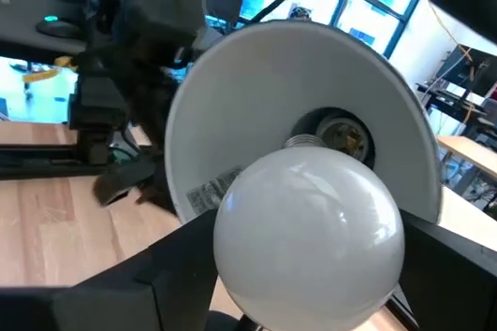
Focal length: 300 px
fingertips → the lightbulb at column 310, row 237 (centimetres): 3.3
